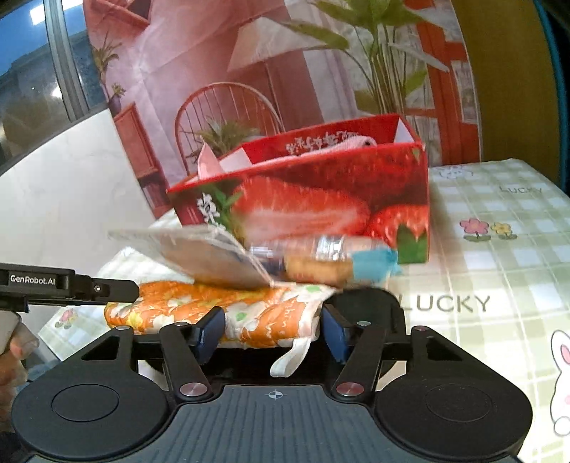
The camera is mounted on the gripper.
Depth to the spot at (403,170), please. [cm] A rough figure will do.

21cm

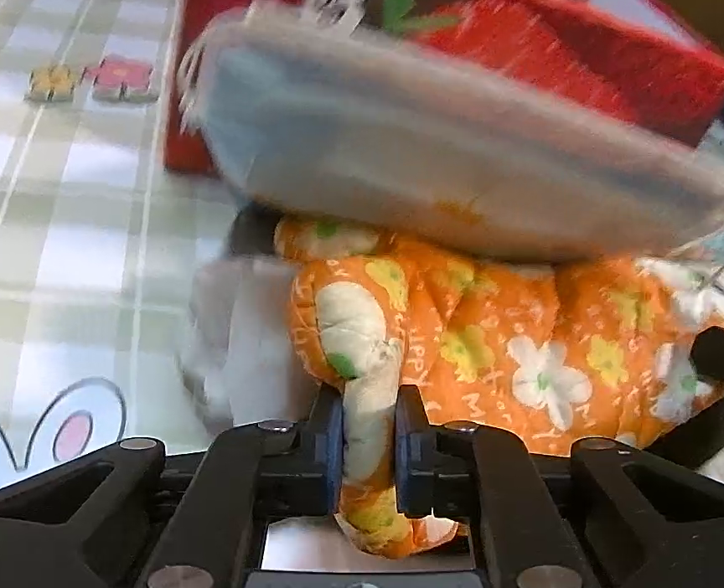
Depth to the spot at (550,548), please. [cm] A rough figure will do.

7cm

